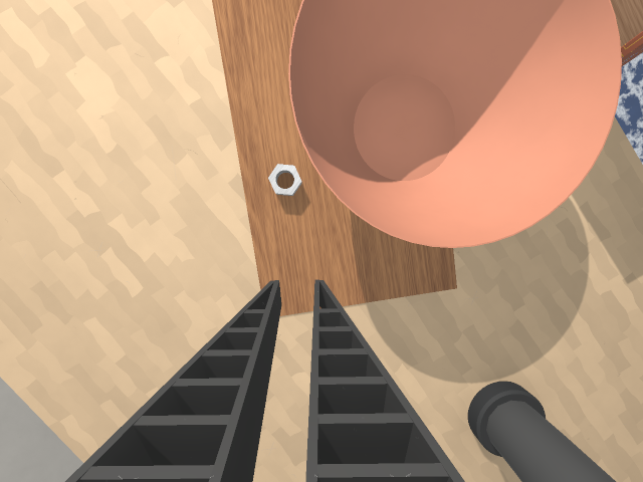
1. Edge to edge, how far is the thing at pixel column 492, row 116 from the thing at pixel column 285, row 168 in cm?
5.1 cm
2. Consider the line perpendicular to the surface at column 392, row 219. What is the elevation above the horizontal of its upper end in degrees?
27 deg
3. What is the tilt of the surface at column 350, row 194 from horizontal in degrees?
64 deg
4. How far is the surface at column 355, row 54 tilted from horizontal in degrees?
56 deg
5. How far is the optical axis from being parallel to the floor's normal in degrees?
6 deg
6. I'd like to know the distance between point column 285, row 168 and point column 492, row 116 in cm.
22.7 cm
